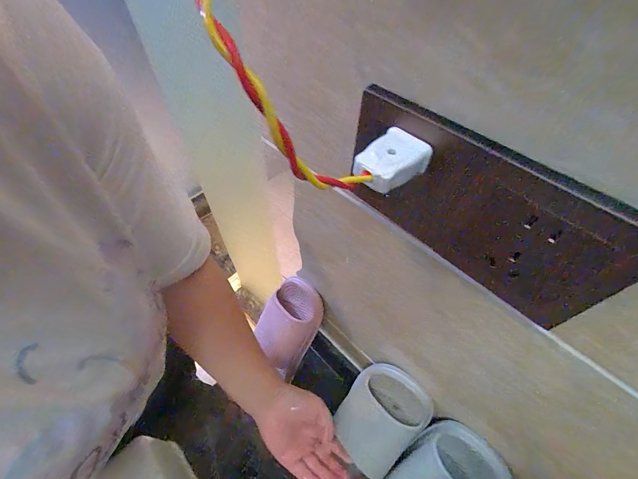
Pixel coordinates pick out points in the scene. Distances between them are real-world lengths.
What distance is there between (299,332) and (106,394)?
0.30 meters

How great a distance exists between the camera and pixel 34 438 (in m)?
0.19

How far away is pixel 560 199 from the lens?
144 mm

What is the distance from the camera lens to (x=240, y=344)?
41.5 cm

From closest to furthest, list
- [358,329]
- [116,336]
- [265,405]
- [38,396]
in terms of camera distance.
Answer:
1. [38,396]
2. [116,336]
3. [265,405]
4. [358,329]

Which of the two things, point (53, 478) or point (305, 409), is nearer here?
point (53, 478)

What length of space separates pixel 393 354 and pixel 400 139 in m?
0.37

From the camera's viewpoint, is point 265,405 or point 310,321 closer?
point 265,405

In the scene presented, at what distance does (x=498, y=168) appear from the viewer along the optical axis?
0.16 metres

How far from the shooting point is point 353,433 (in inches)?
16.84

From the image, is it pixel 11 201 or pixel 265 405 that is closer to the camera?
pixel 11 201

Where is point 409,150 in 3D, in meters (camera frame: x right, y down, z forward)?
(0.052, -0.051, 0.172)

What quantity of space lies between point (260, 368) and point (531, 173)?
39.3 cm

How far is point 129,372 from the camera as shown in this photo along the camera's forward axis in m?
0.25

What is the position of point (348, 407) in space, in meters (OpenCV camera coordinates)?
(0.043, 0.248, 0.439)

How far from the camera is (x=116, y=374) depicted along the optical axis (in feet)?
0.79

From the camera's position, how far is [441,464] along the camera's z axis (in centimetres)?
37.2

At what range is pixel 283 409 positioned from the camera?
0.41 m

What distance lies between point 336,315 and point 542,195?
0.37 metres

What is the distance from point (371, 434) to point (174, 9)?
51.3 cm

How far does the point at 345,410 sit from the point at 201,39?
18.66 inches

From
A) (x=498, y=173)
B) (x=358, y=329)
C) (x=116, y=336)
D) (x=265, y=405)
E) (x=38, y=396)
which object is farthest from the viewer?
(x=358, y=329)

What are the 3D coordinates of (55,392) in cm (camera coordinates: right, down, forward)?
(-17.8, 10.3, 20.2)
